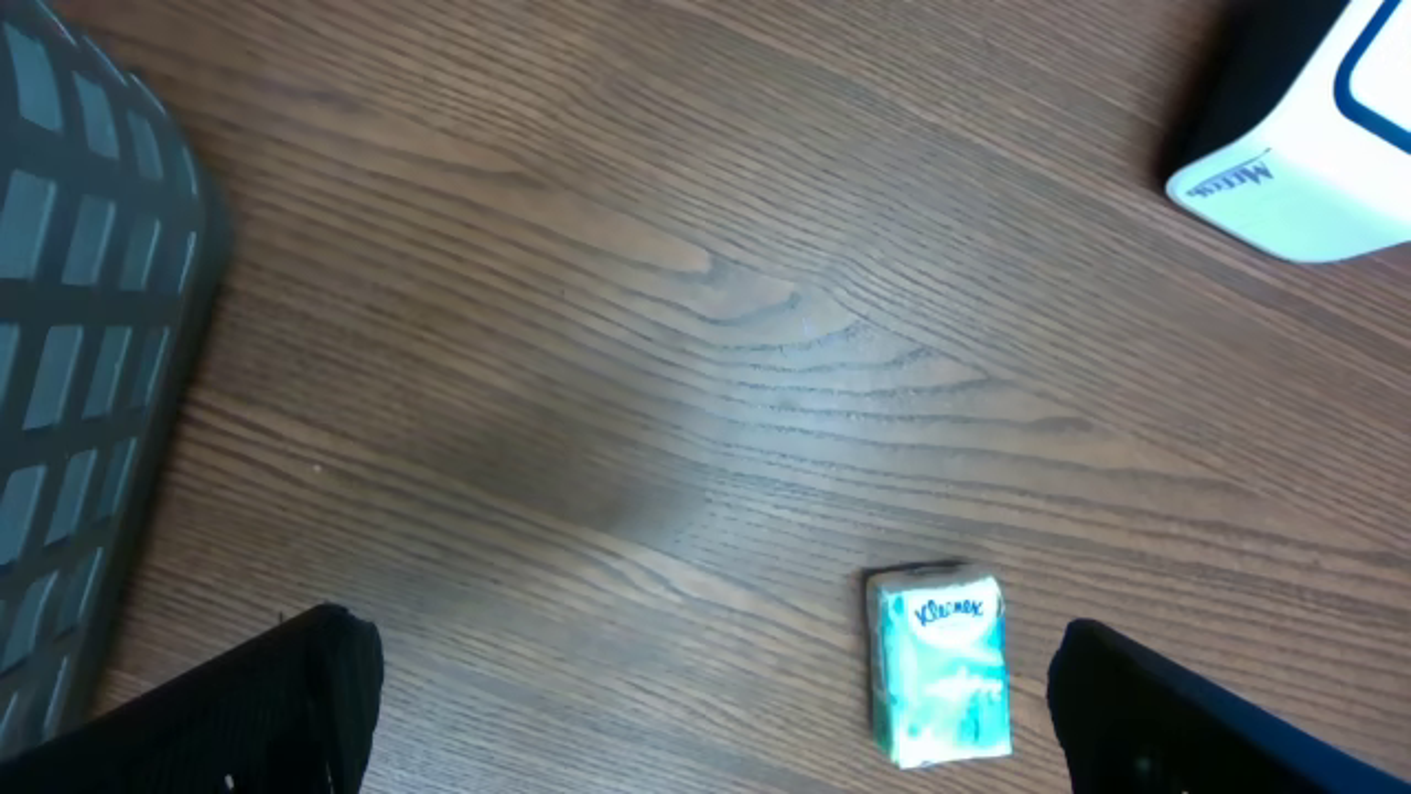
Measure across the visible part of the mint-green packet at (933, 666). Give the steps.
Physical size ≈ 5.1 cm
Edge pixels: (873, 670), (1003, 663)
Size in pixels = √((1003 − 873)² + (670 − 663)²) = 130 px
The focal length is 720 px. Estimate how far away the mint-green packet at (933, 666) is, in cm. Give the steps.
Depth = focal length × physical size / size in pixels = 720 × 5.1 / 130 = 28.2 cm
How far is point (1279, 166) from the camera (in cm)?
27.0
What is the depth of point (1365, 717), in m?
0.350
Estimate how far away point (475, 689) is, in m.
0.289
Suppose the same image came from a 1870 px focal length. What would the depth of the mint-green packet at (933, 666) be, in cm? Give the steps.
Depth = focal length × physical size / size in pixels = 1870 × 5.1 / 130 = 73.4 cm
